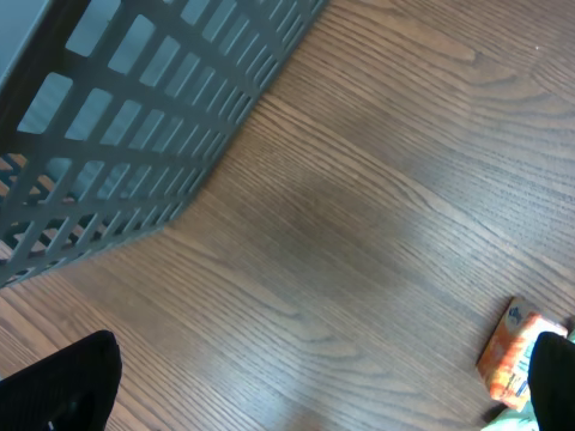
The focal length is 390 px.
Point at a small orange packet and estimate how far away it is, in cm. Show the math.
Pixel: (504, 359)
Edge pixels: (493, 397), (540, 315)
Span in pixels = √((540 - 493)² + (397 - 315)²) = 95 px
Actual span ≈ 7.3 cm
Depth = focal length · actual span / span in pixels = 390 · 7.3 / 95 = 30.0 cm
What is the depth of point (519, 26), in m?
0.331
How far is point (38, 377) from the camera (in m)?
0.069
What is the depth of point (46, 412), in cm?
7.1
